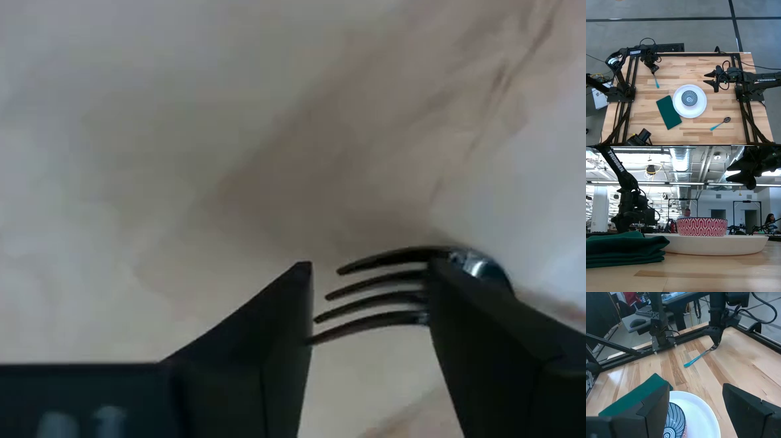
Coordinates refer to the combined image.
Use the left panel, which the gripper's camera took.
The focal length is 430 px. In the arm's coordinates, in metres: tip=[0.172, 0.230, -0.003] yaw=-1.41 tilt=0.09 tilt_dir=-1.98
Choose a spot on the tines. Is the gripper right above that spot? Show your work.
Tines: pixel (379, 298)
Where the gripper would land: (362, 261)
Offset right in the image ≈ 0.005 m
Offset up in the image ≈ -0.013 m
Image right, in the arm's axes = (cos(yaw), sin(yaw)) = (cos(-1.41), sin(-1.41)) = (0.160, -0.987)
Image up, in the arm's axes = (-sin(yaw), cos(yaw)) = (0.987, 0.160)
Move = offset right × image right + offset up × image up = 0.005 × (0.160, -0.987) + (-0.013) × (0.987, 0.160) = (-0.012, -0.007) m
Target = tip + move = (0.172, 0.230) + (-0.012, -0.007) = (0.160, 0.223) m
Distance to move = √((-0.012)² + (-0.007)²) = 0.014 m
Lined up (within 0.02 m)? 0.014 < 0.02, so yes
